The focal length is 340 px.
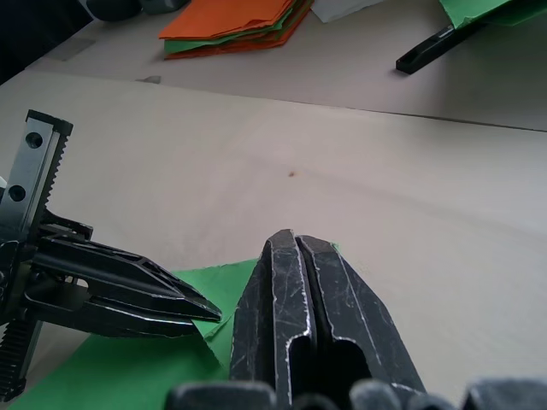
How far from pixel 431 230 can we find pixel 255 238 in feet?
0.273

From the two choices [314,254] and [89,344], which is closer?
[314,254]

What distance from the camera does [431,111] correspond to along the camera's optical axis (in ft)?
0.597

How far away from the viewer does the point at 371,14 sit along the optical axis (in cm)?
27.2

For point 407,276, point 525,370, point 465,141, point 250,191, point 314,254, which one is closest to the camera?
point 314,254

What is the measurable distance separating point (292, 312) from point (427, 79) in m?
0.190

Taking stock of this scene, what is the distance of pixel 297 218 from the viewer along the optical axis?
0.173 metres

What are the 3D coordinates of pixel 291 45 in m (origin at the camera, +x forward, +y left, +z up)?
(0.284, -0.015, 0.135)

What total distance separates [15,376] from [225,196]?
12.5 centimetres

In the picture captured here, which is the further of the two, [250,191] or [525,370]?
[250,191]

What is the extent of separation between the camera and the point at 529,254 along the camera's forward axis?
12.1 cm

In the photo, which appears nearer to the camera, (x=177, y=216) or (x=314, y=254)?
(x=314, y=254)

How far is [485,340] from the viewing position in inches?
4.28

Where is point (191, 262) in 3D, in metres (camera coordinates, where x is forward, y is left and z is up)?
(0.177, 0.044, -0.031)

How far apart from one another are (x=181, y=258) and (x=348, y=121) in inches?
4.92

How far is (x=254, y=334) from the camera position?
0.060m

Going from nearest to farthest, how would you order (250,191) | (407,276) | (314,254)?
(314,254) < (407,276) < (250,191)

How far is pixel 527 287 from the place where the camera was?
0.115 m

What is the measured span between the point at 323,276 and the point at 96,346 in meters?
0.146

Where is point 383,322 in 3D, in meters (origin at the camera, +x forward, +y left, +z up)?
(0.063, -0.021, -0.022)

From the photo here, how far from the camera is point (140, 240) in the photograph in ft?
0.657

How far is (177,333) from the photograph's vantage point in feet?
0.442

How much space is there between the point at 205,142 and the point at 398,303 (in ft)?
0.554
